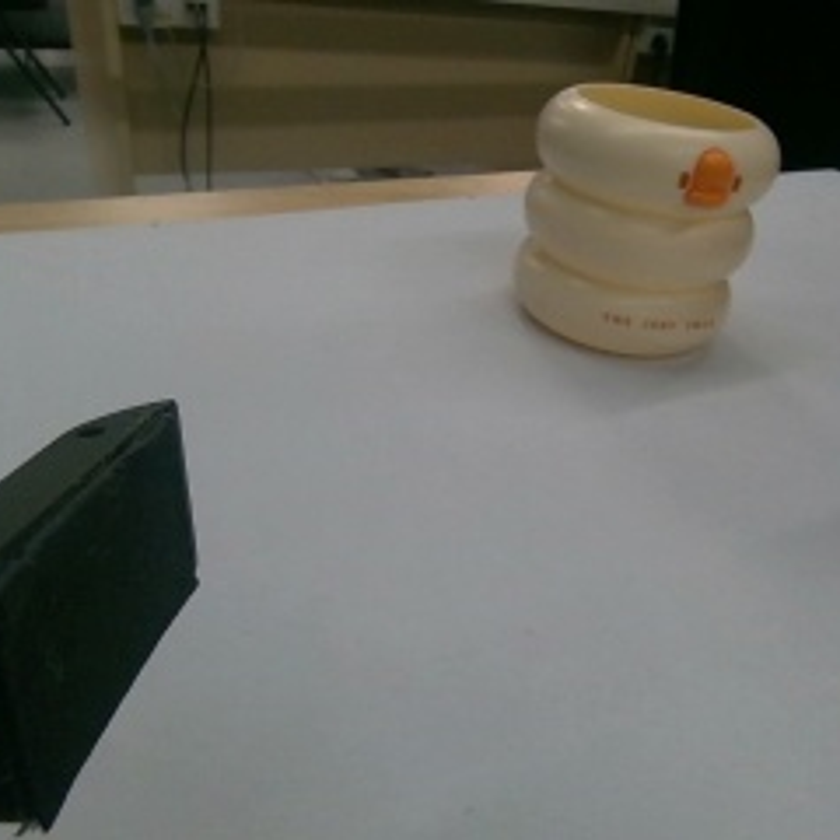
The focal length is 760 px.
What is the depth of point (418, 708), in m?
0.186
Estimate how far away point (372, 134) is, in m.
1.691
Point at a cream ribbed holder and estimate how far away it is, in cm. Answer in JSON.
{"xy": [659, 159], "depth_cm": 28.9}
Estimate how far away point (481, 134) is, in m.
1.821
